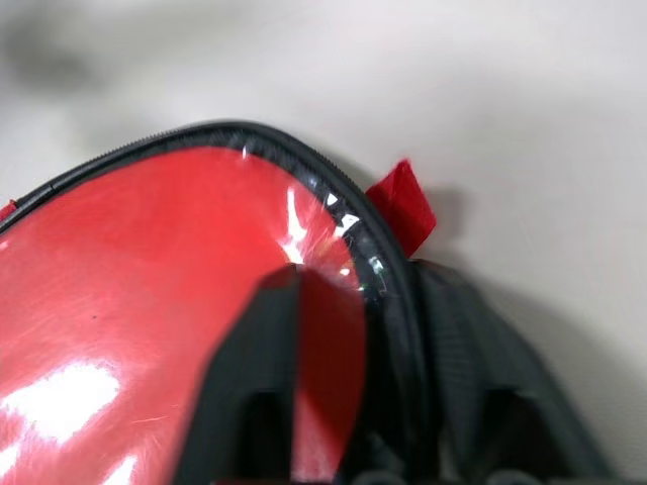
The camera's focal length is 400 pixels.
**Question:** I'd like to know which is nearer the camera: pixel (104, 252) or pixel (221, 343).
**Answer:** Pixel (221, 343).

**Question:** What distance is pixel (438, 428) from the camera at in cm?
**Answer:** Around 7.0 centimetres.

**Question:** How much more distant from the viewpoint is pixel (290, 142) than pixel (437, 433) in cm?
**Answer:** Around 4.6 centimetres.

**Question:** Measure the straight-line distance from pixel (438, 428) to pixel (290, 142). Use cm.
**Answer:** Around 8.3 centimetres.

